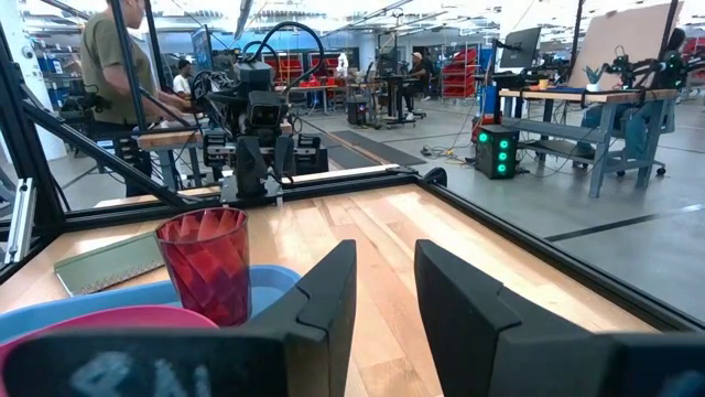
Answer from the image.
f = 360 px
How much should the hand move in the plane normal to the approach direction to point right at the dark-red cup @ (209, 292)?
left by 5.6 inches; down by 5.7 inches

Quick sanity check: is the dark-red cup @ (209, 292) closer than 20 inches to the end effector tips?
yep

